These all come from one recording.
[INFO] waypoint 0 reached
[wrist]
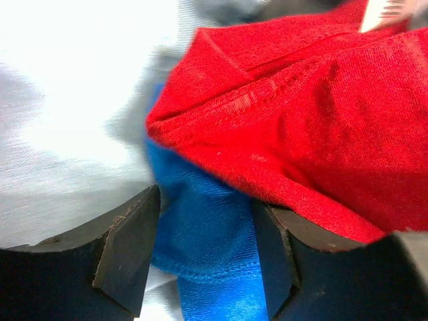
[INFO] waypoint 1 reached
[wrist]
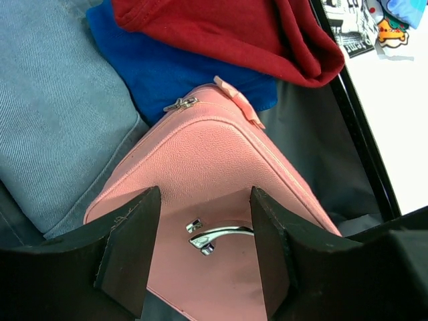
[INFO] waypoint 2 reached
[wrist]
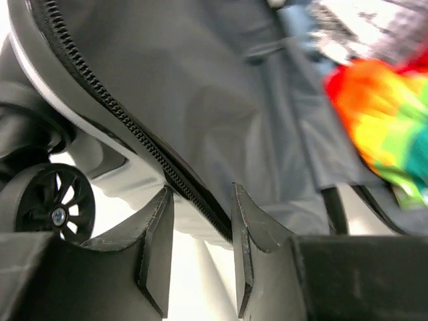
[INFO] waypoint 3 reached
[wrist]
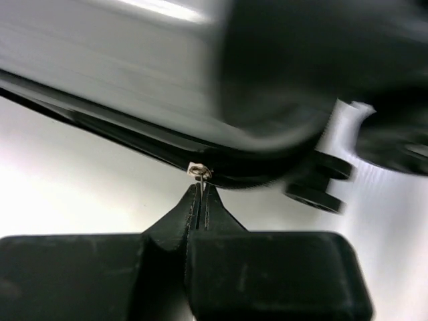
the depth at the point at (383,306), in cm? 24.1
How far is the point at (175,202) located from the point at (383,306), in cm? 22.2
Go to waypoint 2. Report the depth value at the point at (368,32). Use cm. 37.5
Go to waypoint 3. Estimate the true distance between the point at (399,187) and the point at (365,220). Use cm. 4.7
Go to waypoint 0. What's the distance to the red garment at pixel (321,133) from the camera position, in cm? 14.3
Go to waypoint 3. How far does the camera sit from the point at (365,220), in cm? 25.4
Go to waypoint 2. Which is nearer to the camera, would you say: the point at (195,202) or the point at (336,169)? point at (195,202)
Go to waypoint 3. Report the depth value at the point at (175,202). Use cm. 27.1
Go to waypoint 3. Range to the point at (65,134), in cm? 29.2
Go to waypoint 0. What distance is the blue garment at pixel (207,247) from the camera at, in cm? 12.9
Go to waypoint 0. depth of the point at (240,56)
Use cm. 14.5
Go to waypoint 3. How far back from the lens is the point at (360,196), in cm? 25.8
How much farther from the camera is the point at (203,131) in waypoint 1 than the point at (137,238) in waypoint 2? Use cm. 5.4
